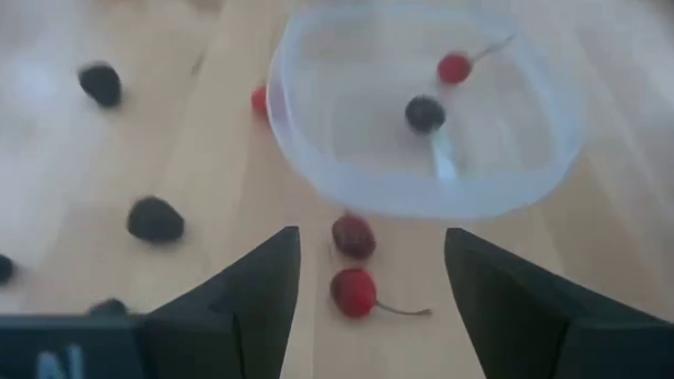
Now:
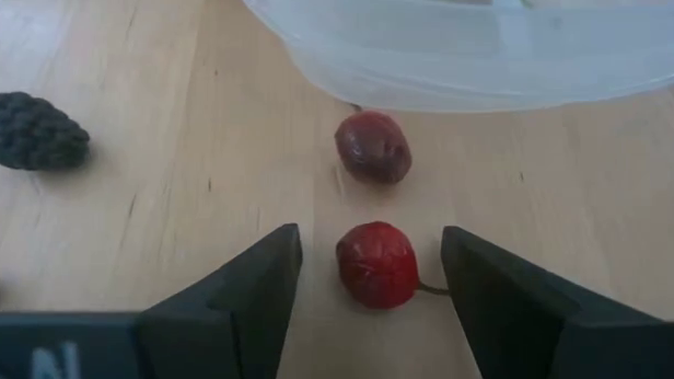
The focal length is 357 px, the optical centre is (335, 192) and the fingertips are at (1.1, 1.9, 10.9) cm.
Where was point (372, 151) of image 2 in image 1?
[352, 240]
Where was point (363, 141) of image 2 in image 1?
[348, 233]
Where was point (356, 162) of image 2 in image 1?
[343, 244]
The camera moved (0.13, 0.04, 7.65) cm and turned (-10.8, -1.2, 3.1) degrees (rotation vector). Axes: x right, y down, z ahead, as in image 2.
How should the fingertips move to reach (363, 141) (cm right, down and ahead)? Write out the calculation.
Same point in image 1: (348, 233)
Lens distortion: small, but the point shifts too little to triangulate reliably
Depth by eye ≈ 10.9 cm
Right of the camera = (x − centre x) × depth ÷ focal length = (363 − 335) × 10.9 ÷ 357 = 0.9 cm
Down from the camera = (y − centre y) × depth ÷ focal length = (141 − 192) × 10.9 ÷ 357 = -1.6 cm
From the fingertips = (right, down, depth) − fingertips = (0.9, -1.6, 10.9) − (1.1, 1.9, 10.9) = (-0.2, -3.5, 0.0) cm
Between the fingers? no
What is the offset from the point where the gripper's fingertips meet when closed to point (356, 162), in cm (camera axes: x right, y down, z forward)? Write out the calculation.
Same point in image 1: (343, 244)
Lens distortion: small, but the point shifts too little to triangulate reliably
Depth by eye ≈ 11.0 cm
Right of the camera = (x − centre x) × depth ÷ focal length = (356 − 335) × 11.0 ÷ 357 = 0.6 cm
Down from the camera = (y − centre y) × depth ÷ focal length = (162 − 192) × 11.0 ÷ 357 = -0.9 cm
From the fingertips = (right, down, depth) − fingertips = (0.6, -0.9, 11.0) − (1.1, 1.9, 10.9) = (-0.5, -2.8, 0.1) cm
Between the fingers? no
